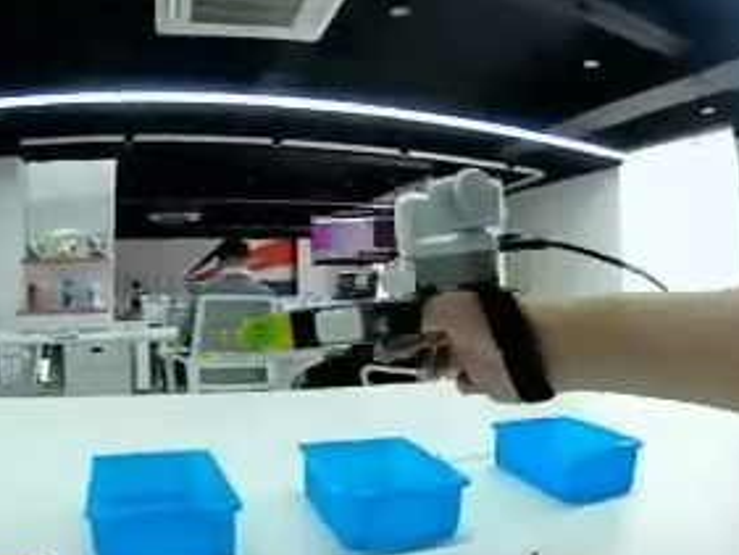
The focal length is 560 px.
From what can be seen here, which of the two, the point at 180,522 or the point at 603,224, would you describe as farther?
the point at 603,224

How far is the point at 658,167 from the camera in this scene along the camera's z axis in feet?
14.05

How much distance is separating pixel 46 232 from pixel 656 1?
4.39 m

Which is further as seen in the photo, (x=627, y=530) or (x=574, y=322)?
(x=627, y=530)

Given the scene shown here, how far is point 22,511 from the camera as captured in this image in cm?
42.7

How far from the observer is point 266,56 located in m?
3.31

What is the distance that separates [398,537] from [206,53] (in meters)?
3.37

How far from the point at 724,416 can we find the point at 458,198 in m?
0.84

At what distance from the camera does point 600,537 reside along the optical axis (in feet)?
1.39

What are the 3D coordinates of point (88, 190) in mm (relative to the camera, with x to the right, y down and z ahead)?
(-2140, -707, 3847)

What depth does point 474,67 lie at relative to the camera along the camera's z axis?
3.51m

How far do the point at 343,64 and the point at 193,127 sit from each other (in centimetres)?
138.5

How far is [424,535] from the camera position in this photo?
1.425 feet

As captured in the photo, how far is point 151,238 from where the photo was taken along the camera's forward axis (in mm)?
4337

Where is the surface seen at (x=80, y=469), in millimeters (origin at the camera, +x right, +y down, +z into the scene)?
(-345, 233, 576)

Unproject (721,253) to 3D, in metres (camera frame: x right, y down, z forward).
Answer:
(2.806, -0.235, 3.731)

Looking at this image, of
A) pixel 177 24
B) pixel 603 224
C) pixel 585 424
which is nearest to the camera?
pixel 585 424

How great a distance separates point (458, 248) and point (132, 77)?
12.035ft

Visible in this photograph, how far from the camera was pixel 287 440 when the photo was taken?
77.2cm

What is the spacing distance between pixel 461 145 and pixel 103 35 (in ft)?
10.31

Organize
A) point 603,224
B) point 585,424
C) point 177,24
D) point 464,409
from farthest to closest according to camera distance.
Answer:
point 603,224 → point 177,24 → point 464,409 → point 585,424

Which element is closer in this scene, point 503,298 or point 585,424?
point 503,298

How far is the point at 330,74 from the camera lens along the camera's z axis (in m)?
3.63
